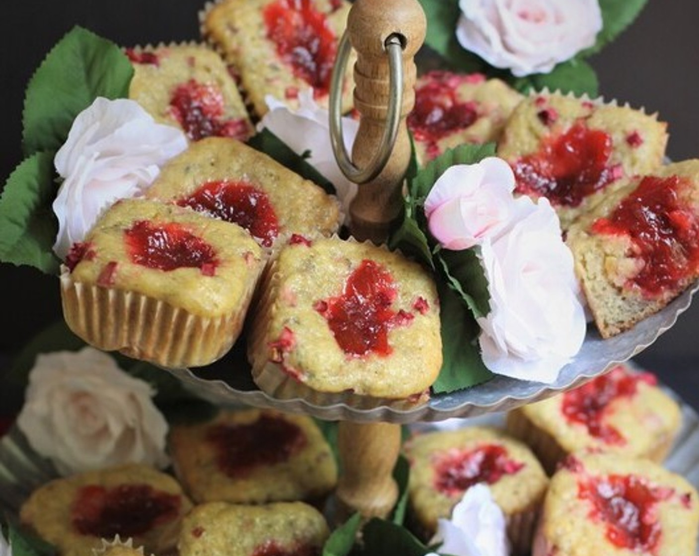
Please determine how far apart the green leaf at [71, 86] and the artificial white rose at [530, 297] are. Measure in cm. 20.3 cm
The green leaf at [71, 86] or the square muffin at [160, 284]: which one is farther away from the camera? The green leaf
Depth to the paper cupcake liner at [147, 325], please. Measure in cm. 58.5 cm
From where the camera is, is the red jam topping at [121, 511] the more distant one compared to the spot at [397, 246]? Yes
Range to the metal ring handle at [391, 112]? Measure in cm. 57.9 cm
